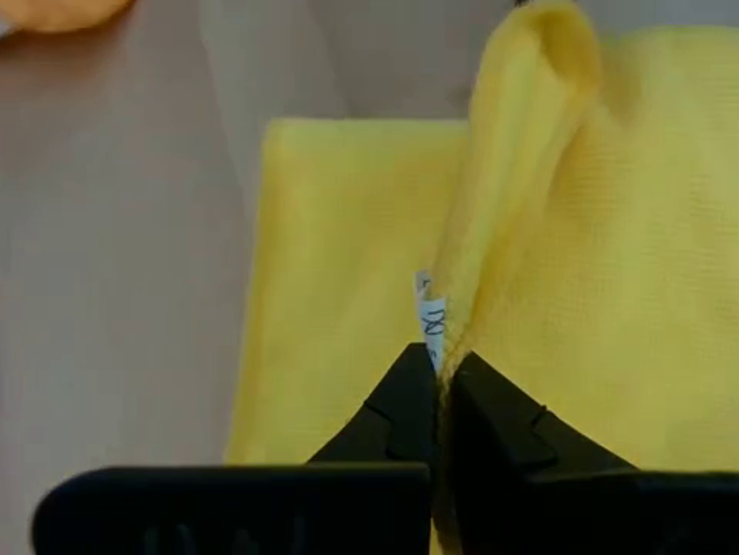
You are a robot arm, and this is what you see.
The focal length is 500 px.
### How far from the camera would you say point (302, 91) is?
191 millimetres

### For this image, is point (696, 258) less than 200 millimetres away from the camera? (yes/no)
Yes

### Say the depth of point (214, 443).
156 millimetres

### What depth does the camera see point (26, 329) at?
175 millimetres

### Out of point (488, 190) and point (547, 205), which is closer in?
Point (488, 190)

### Point (608, 222) closer than 100 millimetres to the lens? (yes/no)
No

### Measure how far point (488, 190) and point (26, 329) are from each other.
160 millimetres

